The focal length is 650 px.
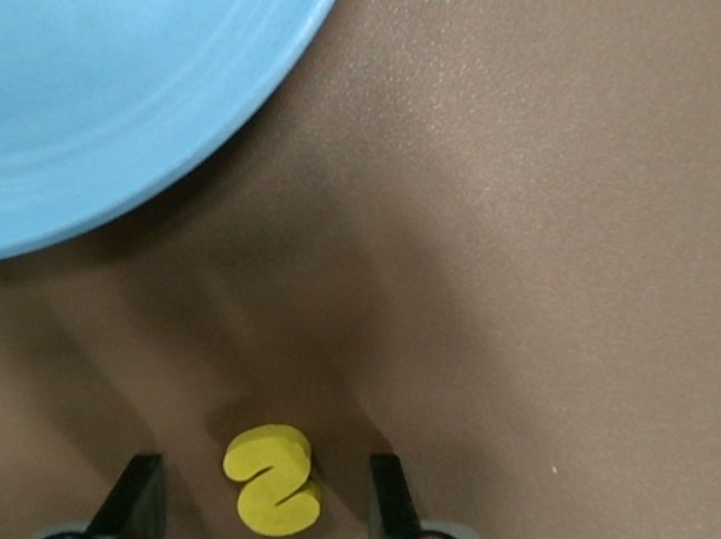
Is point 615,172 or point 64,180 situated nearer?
point 64,180

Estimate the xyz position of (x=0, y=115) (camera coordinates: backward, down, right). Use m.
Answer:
(-0.133, -0.034, -0.079)

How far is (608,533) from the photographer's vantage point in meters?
0.16

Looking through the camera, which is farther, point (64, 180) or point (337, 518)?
point (337, 518)

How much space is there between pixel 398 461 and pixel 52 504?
0.288ft

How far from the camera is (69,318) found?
0.15 m

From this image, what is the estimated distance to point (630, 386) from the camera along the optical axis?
15.7 cm

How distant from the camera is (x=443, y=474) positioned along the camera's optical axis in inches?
6.28

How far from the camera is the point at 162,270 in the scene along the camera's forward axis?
0.487ft

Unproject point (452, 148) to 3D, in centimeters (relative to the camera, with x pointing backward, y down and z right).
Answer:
(-14.6, -2.7, 2.0)

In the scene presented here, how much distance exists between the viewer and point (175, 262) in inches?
5.83

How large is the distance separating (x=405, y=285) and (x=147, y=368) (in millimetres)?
65

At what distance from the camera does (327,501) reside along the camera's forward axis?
0.16 meters

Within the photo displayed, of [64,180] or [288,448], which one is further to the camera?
[288,448]

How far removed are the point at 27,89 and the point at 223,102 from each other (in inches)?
1.96

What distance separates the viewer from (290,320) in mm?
151

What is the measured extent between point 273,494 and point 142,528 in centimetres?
3.0

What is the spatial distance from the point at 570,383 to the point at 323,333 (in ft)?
0.19

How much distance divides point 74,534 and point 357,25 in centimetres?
11.8

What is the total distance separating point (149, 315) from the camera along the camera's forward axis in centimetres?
15.0

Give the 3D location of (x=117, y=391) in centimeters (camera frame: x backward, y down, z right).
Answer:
(-15.3, 3.0, -5.9)
